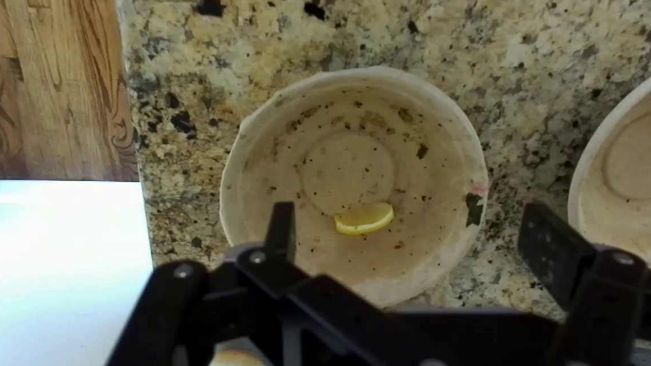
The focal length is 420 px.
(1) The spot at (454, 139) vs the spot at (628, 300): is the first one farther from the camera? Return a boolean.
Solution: True
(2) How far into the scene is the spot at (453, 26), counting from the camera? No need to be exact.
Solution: ~33 centimeters
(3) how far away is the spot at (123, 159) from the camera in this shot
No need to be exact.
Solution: ~150 centimeters
